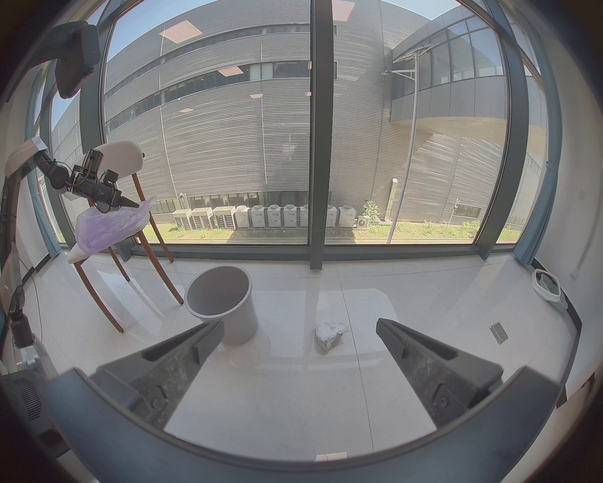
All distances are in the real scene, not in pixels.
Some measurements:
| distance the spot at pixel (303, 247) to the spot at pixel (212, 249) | 57.7 cm. |
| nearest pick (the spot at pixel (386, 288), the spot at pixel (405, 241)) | The spot at pixel (386, 288). |
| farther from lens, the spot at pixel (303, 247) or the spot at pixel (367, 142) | The spot at pixel (303, 247). |
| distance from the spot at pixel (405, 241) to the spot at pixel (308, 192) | 73.2 cm. |
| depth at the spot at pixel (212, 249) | 96.1 cm. |
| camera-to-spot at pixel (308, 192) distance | 83.3 cm. |
